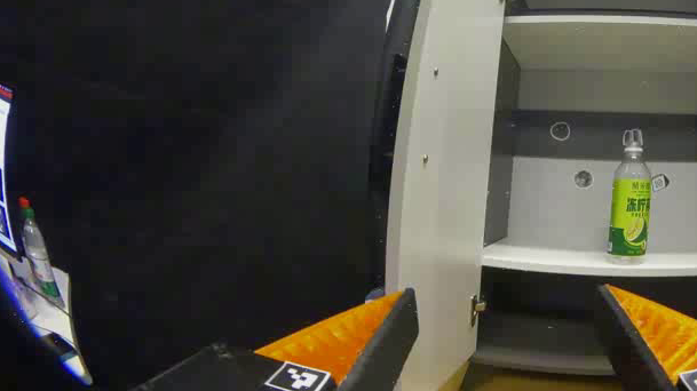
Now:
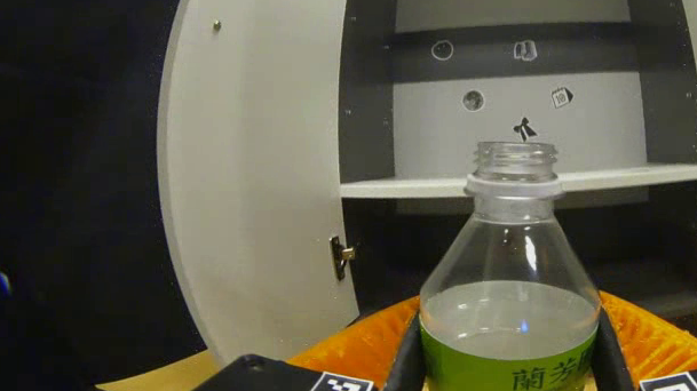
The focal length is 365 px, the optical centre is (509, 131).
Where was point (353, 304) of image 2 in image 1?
[472, 347]
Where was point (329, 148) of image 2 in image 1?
[477, 219]
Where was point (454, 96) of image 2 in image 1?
[567, 174]
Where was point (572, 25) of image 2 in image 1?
[676, 115]
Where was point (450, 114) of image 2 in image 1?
[562, 190]
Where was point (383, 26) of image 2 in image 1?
[510, 103]
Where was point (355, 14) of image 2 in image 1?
[494, 103]
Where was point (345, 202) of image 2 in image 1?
[483, 270]
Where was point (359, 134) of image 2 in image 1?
[490, 208]
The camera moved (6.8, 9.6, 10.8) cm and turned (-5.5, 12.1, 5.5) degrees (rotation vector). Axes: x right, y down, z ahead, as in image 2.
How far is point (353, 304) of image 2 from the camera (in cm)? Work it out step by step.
In image 1: (472, 347)
Lens distortion: too large to triangulate
Depth by eye ~ 36.6 cm
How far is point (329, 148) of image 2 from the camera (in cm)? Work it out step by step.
In image 1: (477, 219)
Lens distortion: too large to triangulate
Depth by eye ~ 36.9 cm
